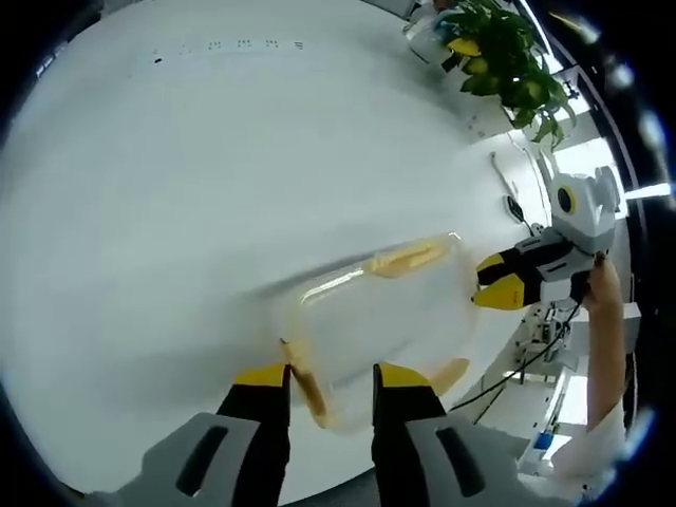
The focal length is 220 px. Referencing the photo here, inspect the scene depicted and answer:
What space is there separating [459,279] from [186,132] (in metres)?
0.356

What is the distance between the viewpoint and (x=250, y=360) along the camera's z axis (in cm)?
15.6

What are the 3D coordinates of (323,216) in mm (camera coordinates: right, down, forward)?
(-11, -40, 195)

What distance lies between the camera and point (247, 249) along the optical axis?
16.6 centimetres

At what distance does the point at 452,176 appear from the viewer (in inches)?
11.39

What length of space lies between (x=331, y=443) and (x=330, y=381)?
78 mm

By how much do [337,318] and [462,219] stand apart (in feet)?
0.765

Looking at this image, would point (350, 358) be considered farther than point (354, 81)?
No

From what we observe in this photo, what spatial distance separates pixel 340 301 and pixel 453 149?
31.8 centimetres

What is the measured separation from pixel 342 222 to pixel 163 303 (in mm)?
170

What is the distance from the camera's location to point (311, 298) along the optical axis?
0.181 meters

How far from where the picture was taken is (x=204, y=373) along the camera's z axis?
13.9cm

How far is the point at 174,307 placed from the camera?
5.37 inches

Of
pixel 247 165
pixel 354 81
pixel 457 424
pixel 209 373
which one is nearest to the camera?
pixel 457 424

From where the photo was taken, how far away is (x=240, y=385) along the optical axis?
0.077m

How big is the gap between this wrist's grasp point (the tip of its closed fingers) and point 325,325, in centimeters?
6.0

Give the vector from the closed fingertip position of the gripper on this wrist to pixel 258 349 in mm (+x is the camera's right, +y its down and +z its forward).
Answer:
(-59, 19, 35)

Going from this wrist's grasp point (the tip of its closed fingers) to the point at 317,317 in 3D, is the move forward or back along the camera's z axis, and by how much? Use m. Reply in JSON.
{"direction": "forward", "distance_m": 0.057}

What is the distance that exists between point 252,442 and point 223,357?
0.404ft

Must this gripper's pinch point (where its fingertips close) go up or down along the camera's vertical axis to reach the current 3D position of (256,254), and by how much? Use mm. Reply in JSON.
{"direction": "up", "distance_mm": 56}

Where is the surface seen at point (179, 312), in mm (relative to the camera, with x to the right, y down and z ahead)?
(-120, 39, 137)

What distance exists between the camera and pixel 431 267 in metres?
0.242

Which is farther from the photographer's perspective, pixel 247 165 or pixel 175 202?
pixel 247 165

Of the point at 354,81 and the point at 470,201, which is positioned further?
the point at 470,201

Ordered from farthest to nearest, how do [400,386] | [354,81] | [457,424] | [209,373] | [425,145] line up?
[425,145]
[354,81]
[209,373]
[400,386]
[457,424]

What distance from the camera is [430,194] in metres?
0.259

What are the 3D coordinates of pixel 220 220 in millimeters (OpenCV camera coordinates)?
(-91, -32, 158)
